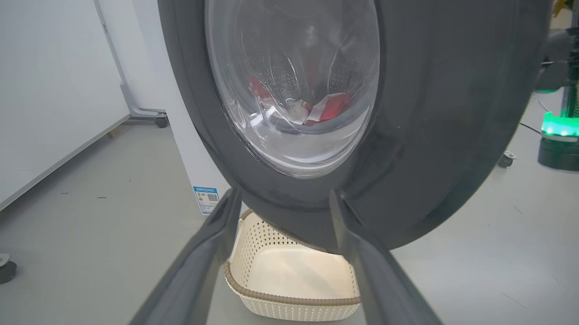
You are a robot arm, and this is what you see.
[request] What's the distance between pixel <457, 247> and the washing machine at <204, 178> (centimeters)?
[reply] 63.7
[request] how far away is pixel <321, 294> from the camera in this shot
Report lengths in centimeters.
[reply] 44.9
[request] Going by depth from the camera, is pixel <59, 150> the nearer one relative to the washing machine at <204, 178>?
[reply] No
